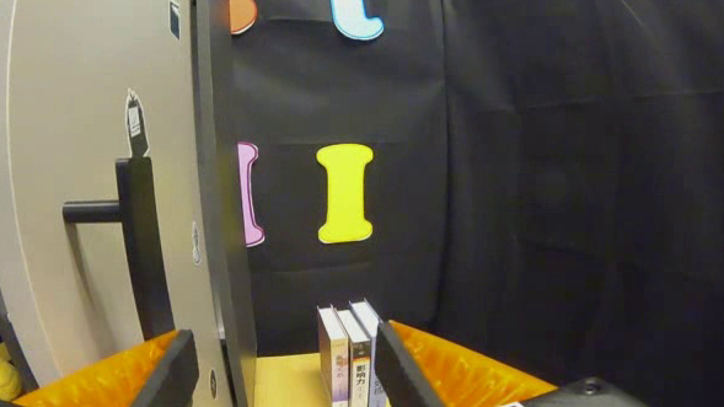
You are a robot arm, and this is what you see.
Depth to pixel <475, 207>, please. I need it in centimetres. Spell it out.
one hundred four centimetres
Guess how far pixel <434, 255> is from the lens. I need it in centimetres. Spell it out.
one hundred fourteen centimetres
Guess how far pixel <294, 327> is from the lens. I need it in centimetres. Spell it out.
one hundred four centimetres
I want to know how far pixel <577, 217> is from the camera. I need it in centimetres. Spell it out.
seventy-seven centimetres
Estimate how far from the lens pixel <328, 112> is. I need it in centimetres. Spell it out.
ninety-eight centimetres
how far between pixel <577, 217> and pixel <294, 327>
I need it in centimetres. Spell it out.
seventy-eight centimetres
